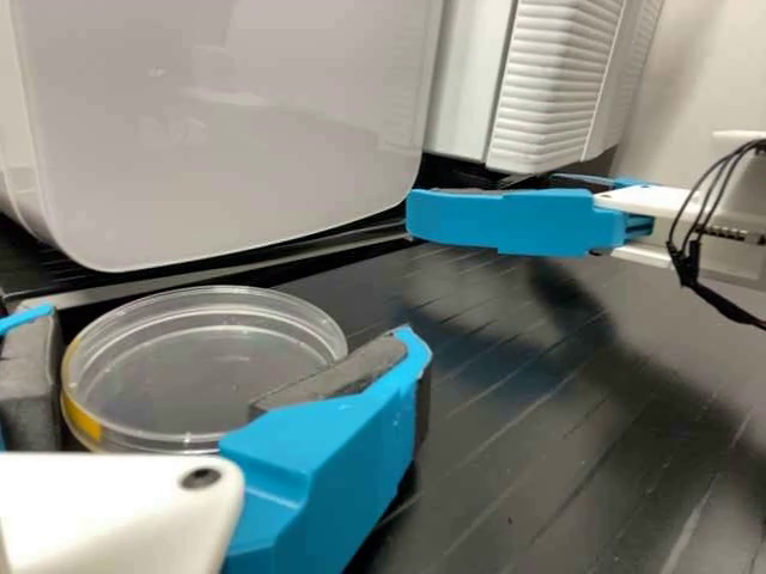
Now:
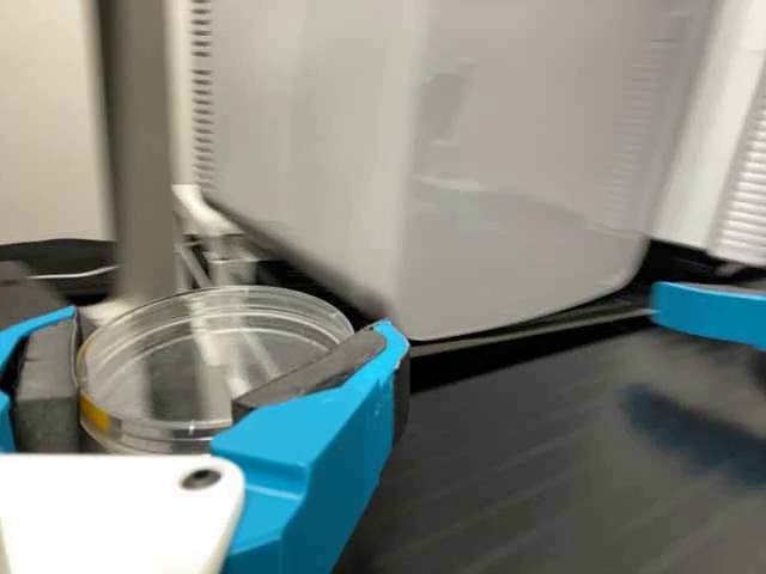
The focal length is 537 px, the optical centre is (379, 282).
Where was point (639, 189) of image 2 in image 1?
[400, 94]
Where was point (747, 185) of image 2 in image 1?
[511, 89]
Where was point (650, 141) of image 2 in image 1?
[404, 37]
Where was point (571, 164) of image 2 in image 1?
[300, 56]
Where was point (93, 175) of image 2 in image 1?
out of view
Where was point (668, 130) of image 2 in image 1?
[426, 27]
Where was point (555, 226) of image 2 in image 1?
[295, 133]
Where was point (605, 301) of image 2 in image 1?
[382, 222]
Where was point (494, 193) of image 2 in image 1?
[190, 86]
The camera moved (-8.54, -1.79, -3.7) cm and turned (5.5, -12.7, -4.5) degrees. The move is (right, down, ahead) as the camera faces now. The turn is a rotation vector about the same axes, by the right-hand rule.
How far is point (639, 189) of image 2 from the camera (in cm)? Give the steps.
Same point in image 1: (400, 94)
Lens distortion: small
With the camera's turn undone = (400, 94) rotated by (-5.5, 12.7, 4.5) degrees = (533, 152)
Shift in x = 533 - 639 = -106 px
Pixels from centre = 533 - 379 = 154 px
Depth = (focal length · move right - pixels from centre · move ahead) / shift = (537 · (-8.54) - 154 · (-3.7)) / (-106) = (-4585.98 - (-569.8)) / (-106) = -4016.18 / (-106) = 37.9 cm
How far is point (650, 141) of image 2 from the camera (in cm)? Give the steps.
Same point in image 1: (404, 37)
Lens distortion: small
With the camera's turn undone = (404, 37) rotated by (-5.5, 12.7, 4.5) degrees = (541, 96)
Shift in x = 541 - 650 = -109 px
Pixels from centre = 541 - 379 = 162 px
Depth = (focal length · move right - pixels from centre · move ahead) / shift = (537 · (-8.54) - 162 · (-3.7)) / (-109) = (-4585.98 - (-599.4)) / (-109) = -3986.58 / (-109) = 36.6 cm
